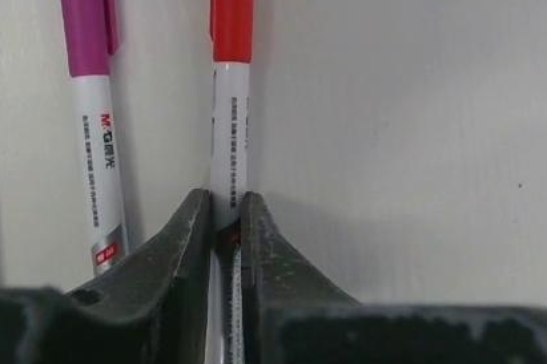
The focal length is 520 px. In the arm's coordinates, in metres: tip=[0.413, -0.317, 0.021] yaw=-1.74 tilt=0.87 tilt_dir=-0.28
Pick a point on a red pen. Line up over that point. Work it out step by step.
Red pen: pixel (229, 140)
Where the gripper would land: (253, 204)
Error right in the image ≈ -0.008 m
Error up in the image ≈ 0.019 m
Image right, in the arm's axes = (cos(yaw), sin(yaw)) = (cos(-1.74), sin(-1.74)) = (-0.168, -0.986)
Image up, in the arm's axes = (-sin(yaw), cos(yaw)) = (0.986, -0.168)
Move = error right × image right + error up × image up = -0.008 × (-0.168, -0.986) + 0.019 × (0.986, -0.168) = (0.020, 0.005) m
New position = tip + move = (0.413, -0.317) + (0.020, 0.005) = (0.433, -0.312) m
Distance to move = √(0.020² + 0.005²) = 0.021 m
Lined up already (within 0.02 m)? 0.021 ≥ 0.02, so no
